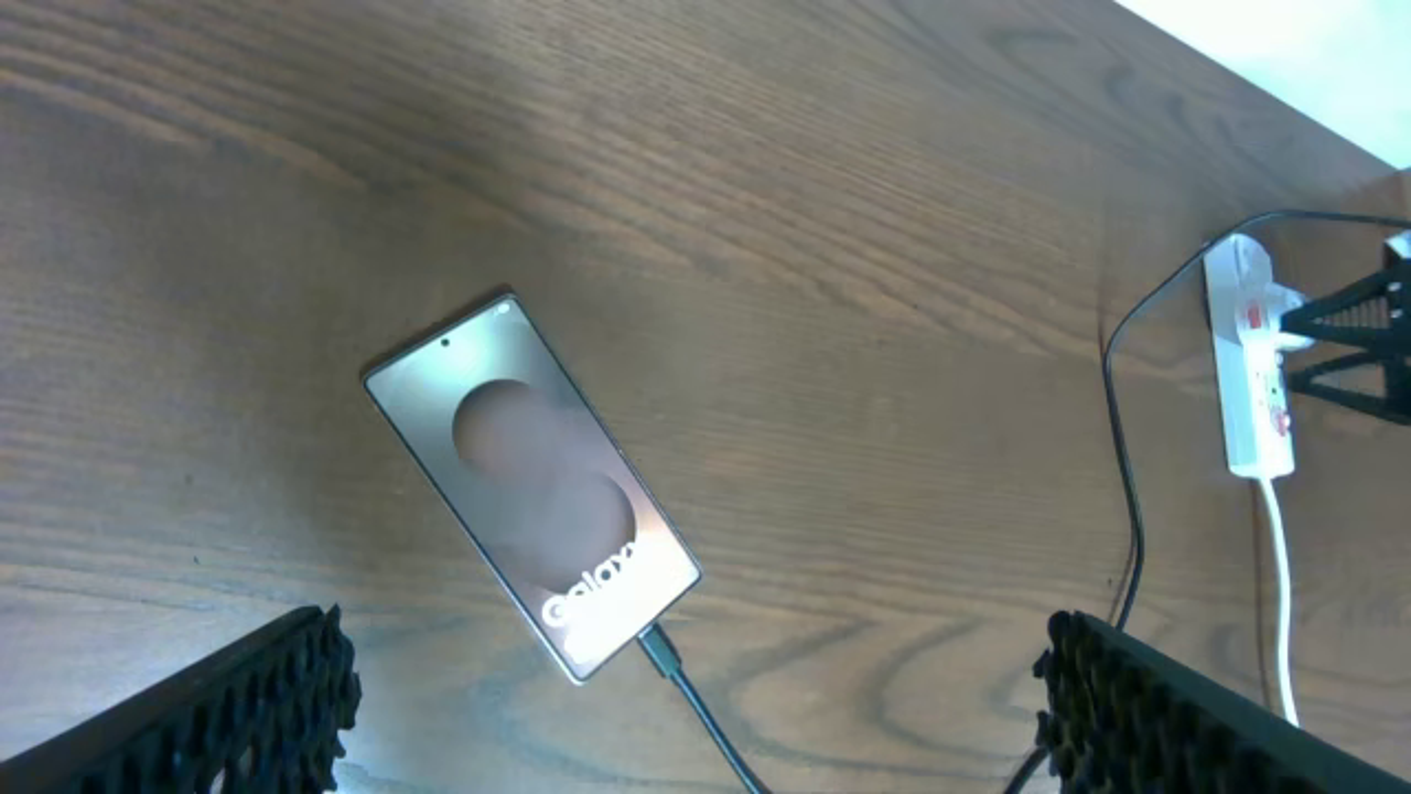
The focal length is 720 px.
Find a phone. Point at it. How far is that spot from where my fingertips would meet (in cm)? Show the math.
Where the fingertips would meet: at (704, 651), depth ≈ 9.5 cm
Phone: at (477, 398), depth ≈ 31.9 cm
Forward = object depth - fingertip depth = 31.9 - 9.5 = 22.4 cm
Right of the fingertips ≈ -10.3 cm
Down from the fingertips ≈ -3.4 cm
Distance = √(forward² + right² + down²) = √(22.4² + (-10.3)² + (-3.4)²) = 24.9 cm
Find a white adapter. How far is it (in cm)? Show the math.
Location: (1246, 298)
Edges: (1248, 237), (1278, 475)
Size in the image = √((1278 - 1248)² + (475 - 237)²) = 240 px
Actual size ≈ 20.3 cm
Depth = focal length · actual size / size in the image = 720 · 20.3 / 240 = 60.9 cm
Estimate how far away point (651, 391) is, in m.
0.362
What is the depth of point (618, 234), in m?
0.368
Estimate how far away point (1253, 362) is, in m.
0.584
